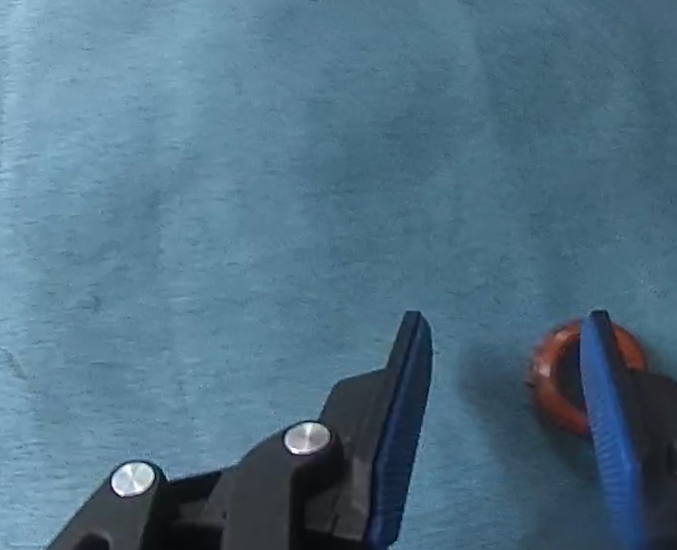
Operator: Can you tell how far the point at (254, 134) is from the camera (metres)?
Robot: 0.154 metres
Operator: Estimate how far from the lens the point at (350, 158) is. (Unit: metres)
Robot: 0.151 metres
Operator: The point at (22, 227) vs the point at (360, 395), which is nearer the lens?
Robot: the point at (360, 395)
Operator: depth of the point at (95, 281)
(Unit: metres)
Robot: 0.148 metres
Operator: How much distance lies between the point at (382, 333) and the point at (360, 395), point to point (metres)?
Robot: 0.044 metres
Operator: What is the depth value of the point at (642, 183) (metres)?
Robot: 0.145 metres
